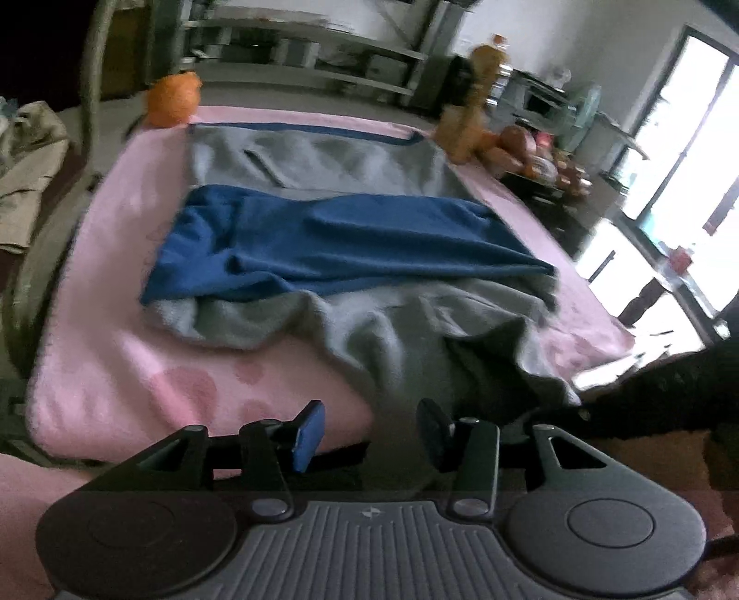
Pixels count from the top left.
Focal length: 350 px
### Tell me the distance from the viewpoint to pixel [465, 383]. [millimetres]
Roughly 263 millimetres.

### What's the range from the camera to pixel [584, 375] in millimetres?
Estimated at 330 millimetres.

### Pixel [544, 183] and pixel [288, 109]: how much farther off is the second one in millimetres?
Close to 969 millimetres.

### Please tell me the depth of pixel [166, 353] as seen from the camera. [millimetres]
I'd say 206 millimetres.

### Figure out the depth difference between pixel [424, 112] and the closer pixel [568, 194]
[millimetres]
Around 1511 millimetres deeper.

